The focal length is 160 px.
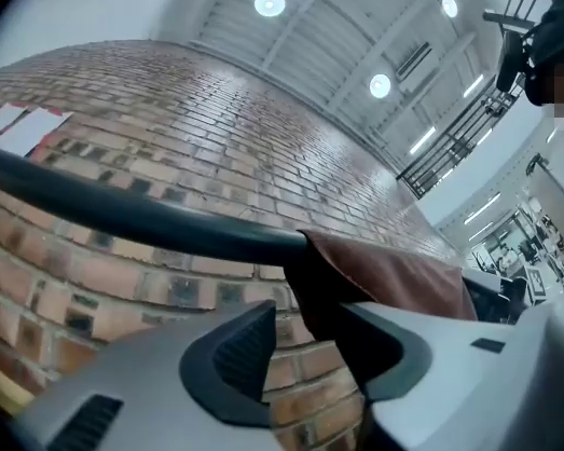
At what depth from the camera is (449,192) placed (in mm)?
2096

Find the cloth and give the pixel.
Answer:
(391, 269)

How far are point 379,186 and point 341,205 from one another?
1.08 m

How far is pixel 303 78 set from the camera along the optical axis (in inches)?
114.43

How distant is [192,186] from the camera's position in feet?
1.12

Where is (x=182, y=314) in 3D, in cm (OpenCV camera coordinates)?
(-14.3, 12.6, 20.2)

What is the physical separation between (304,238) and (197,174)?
0.37m

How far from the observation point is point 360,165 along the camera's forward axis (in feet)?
5.01

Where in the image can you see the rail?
(121, 214)

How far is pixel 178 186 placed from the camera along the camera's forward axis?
0.32m

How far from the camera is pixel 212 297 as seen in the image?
239 millimetres

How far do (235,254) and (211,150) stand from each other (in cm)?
46.4

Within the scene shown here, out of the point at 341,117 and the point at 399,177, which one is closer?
the point at 399,177

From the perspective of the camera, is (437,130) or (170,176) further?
(437,130)

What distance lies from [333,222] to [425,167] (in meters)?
3.95

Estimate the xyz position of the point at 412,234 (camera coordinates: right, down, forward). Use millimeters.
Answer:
(1065, 88, 1090)

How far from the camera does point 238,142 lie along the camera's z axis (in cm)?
55.0

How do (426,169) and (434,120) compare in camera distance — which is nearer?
(426,169)

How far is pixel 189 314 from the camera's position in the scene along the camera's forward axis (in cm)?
20.7
